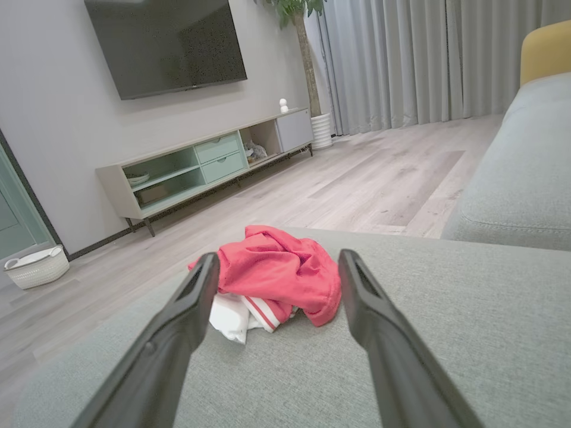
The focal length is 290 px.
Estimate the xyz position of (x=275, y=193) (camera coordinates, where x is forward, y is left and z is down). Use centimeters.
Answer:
(219.7, 7.8, -14.8)

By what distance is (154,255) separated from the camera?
1619mm

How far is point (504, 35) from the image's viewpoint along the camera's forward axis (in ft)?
8.924

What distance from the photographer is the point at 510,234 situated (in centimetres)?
46.3

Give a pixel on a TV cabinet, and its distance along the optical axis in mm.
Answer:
(203, 166), 2161 mm

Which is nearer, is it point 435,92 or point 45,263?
point 45,263

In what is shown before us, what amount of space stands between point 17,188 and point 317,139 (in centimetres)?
263.9

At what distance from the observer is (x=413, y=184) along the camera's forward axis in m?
1.681

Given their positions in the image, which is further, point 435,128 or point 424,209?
point 435,128

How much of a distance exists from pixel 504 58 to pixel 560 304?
3.430m

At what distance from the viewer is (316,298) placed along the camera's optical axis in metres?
0.277

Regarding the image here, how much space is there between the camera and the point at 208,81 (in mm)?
2460

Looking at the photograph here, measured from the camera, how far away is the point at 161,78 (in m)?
2.159

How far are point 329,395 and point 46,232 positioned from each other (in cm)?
219.9

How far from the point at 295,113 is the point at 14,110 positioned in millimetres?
2085

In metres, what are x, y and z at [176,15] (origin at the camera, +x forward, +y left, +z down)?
(2.231, 0.803, -1.465)

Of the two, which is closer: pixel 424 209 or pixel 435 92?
pixel 424 209

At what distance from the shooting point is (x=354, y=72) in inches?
142.24
